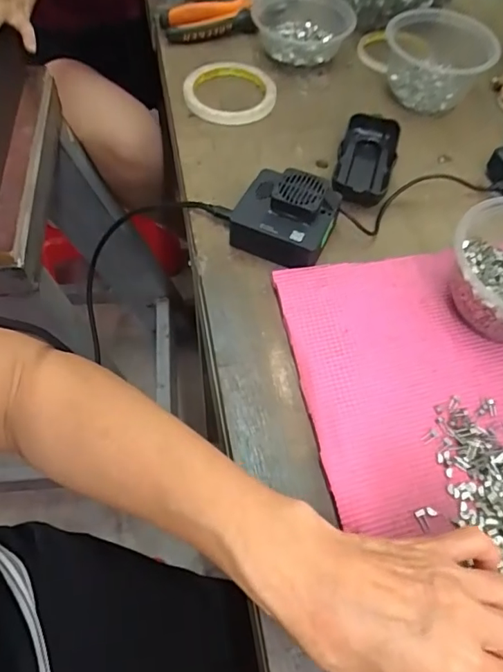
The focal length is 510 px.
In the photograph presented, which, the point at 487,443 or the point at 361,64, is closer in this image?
the point at 487,443

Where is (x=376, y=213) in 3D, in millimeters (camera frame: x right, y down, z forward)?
(117, -114, 470)

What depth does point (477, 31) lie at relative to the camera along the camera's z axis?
1.724 feet

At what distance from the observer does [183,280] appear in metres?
1.20

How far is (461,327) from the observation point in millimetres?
399

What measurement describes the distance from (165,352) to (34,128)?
1.801ft

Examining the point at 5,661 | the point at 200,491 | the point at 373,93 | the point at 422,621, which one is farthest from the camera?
the point at 373,93

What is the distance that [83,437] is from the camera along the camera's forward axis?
10.97 inches

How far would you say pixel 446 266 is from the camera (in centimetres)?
42.0

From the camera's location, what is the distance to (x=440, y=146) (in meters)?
0.52

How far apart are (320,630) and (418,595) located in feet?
0.16

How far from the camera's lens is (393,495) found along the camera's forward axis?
32.7 cm

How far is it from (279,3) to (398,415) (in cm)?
50.2

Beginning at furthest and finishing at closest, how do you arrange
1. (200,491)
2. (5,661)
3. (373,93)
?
(373,93)
(5,661)
(200,491)

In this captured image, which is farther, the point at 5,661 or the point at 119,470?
the point at 5,661

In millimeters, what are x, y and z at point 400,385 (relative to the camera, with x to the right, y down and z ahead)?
(109, 36, 368)

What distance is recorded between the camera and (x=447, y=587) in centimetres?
23.6

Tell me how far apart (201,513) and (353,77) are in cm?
50.8

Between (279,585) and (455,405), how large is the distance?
0.634 ft

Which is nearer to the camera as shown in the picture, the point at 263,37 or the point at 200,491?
the point at 200,491

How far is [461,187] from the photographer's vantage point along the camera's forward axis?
0.47m

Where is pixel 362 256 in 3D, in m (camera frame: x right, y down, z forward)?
(0.099, -0.071, 0.450)

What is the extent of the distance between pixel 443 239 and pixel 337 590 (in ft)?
1.10
